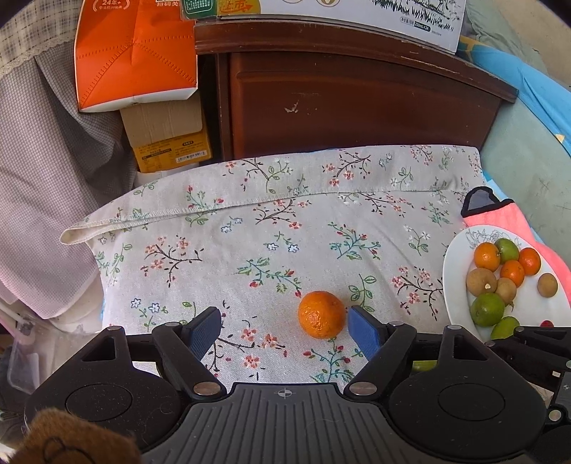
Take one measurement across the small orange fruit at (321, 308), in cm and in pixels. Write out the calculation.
True span: about 3.2 cm
Edge pixels: (320, 338), (322, 291)
Span in pixels = sqrt((322 - 320)^2 + (338 - 291)^2) = 47 px
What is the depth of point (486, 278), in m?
0.184
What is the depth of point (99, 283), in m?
0.403
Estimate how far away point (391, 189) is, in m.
0.304
